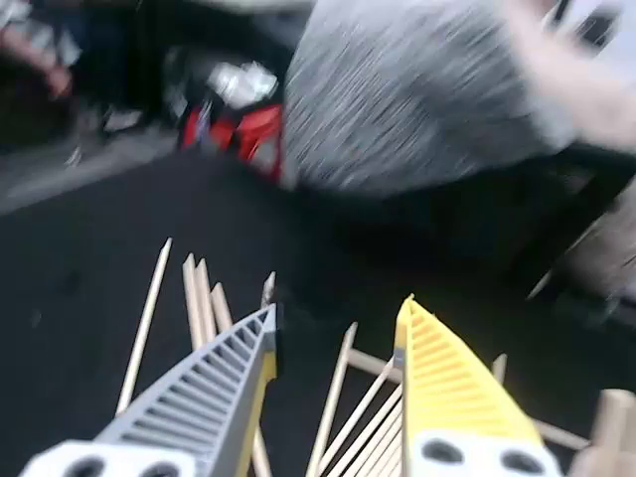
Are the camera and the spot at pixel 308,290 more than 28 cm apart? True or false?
true
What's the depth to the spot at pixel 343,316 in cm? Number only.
39.7
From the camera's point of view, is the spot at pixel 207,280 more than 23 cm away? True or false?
true
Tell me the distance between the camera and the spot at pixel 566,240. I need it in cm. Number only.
45.9
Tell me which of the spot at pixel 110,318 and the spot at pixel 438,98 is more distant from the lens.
spot at pixel 110,318
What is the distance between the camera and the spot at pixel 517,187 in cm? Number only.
44.6
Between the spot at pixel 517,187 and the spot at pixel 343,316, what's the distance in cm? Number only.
21.7
